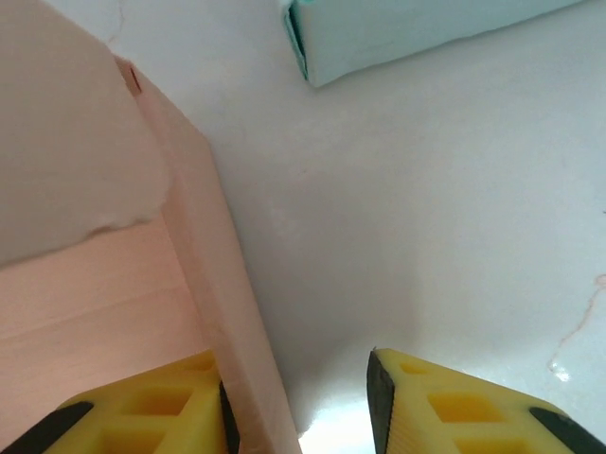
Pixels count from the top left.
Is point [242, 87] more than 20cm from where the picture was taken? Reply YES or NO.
NO
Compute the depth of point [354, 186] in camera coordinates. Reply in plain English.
It's about 10.8cm away.
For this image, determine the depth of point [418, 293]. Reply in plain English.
Roughly 10.9cm.
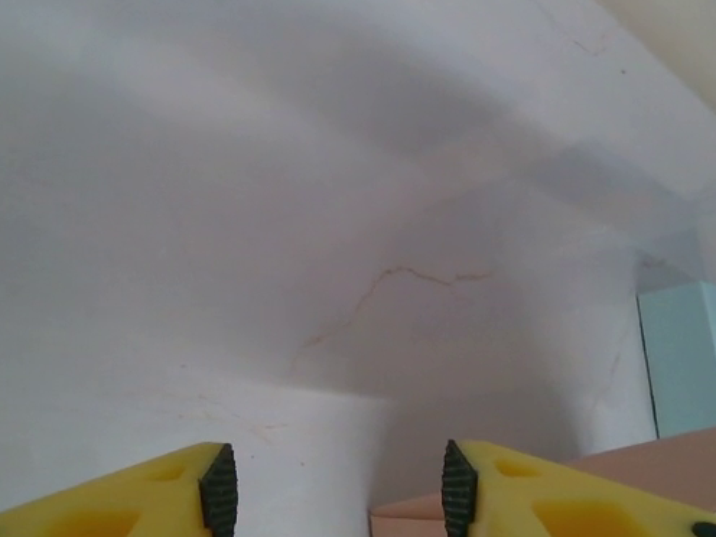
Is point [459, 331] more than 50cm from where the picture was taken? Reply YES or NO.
NO
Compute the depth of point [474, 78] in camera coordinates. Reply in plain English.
It's about 31.7cm away.
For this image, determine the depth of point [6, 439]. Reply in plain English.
Roughly 13.4cm.
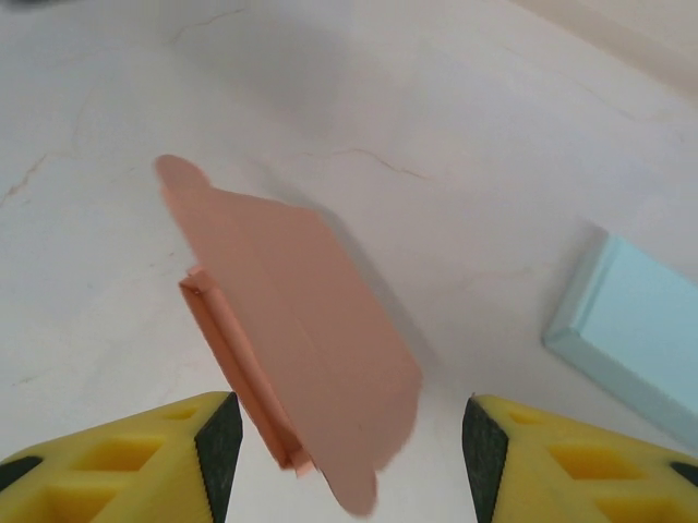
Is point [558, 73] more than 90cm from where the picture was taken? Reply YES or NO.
NO
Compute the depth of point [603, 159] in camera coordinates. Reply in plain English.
It's about 43.8cm away.
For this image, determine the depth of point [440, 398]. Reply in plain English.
Roughly 33.0cm.
